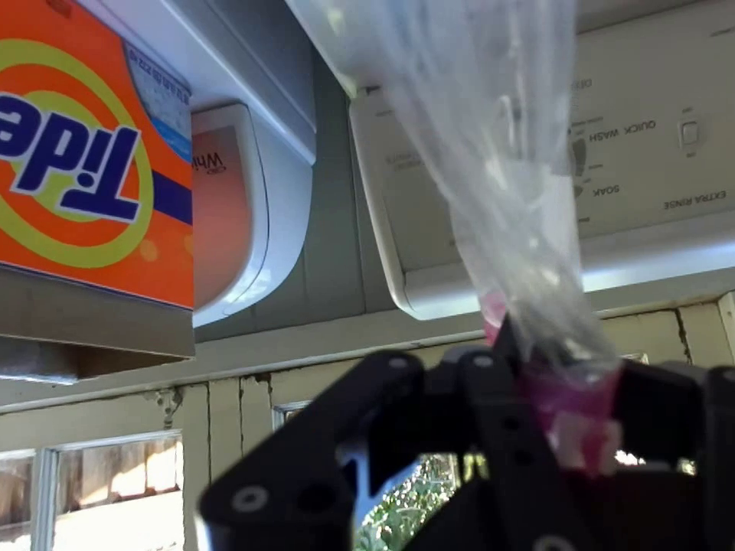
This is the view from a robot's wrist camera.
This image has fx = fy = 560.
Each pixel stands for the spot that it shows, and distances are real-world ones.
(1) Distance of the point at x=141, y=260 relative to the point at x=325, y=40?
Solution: 20.5 cm.
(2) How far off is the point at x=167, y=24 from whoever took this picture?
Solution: 39.5 cm.
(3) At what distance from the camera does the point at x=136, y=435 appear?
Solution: 84.7 cm.
